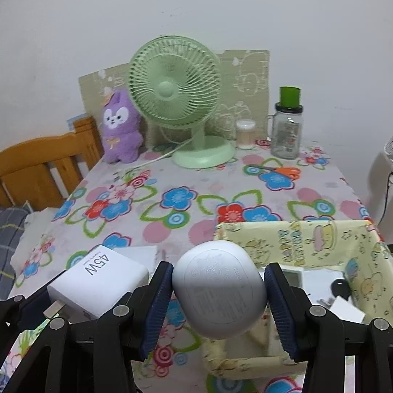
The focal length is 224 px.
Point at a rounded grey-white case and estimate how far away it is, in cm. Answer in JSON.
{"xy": [221, 293], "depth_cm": 10.3}
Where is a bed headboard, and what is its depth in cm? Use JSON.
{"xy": [36, 170], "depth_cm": 69.5}
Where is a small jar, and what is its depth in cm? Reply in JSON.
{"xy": [244, 133], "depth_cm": 59.2}
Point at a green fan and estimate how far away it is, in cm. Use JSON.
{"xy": [181, 97], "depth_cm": 40.0}
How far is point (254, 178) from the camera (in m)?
0.501
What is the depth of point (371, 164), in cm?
71.8
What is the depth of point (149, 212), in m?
0.434
